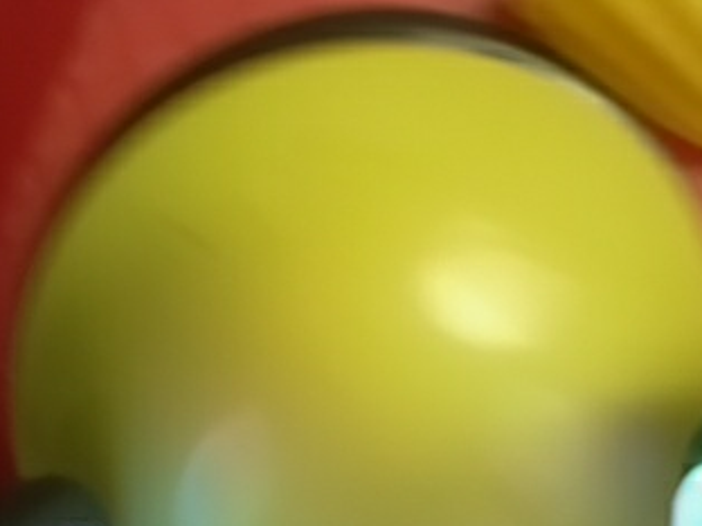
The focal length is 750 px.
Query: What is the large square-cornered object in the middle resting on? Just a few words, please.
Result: It's rounded, not square-cornered.
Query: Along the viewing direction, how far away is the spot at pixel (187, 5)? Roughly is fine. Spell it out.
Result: ten centimetres
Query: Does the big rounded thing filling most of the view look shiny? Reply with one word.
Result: Yes
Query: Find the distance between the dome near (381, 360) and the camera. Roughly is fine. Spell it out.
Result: six centimetres
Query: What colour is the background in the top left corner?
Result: The background in the top left corner is red.
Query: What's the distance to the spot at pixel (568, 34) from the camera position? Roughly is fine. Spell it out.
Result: eight centimetres
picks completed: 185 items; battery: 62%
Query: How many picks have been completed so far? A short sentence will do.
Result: So far, 185 items have been picked.
